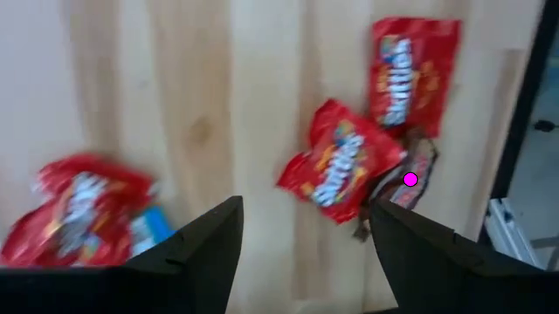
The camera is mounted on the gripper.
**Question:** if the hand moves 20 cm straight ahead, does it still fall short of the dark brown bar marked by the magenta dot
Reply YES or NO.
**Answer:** NO

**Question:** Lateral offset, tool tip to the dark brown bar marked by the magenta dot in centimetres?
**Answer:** 7.8 cm to the right

